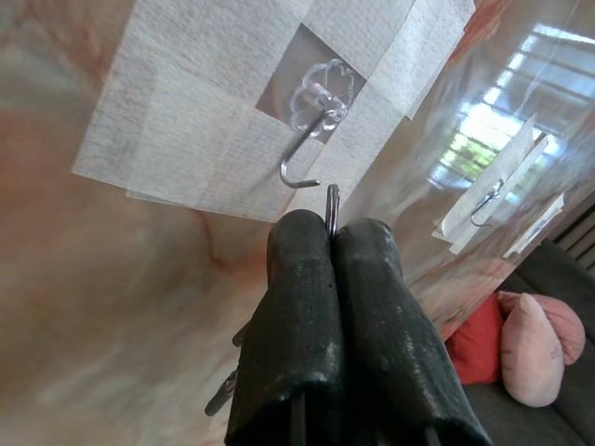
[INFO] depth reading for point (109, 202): 10 centimetres
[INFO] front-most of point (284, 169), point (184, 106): point (184, 106)
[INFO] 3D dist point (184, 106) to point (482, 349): 99 centimetres
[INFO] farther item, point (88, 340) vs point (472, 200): point (472, 200)
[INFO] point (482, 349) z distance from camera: 90 centimetres
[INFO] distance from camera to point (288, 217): 10 centimetres
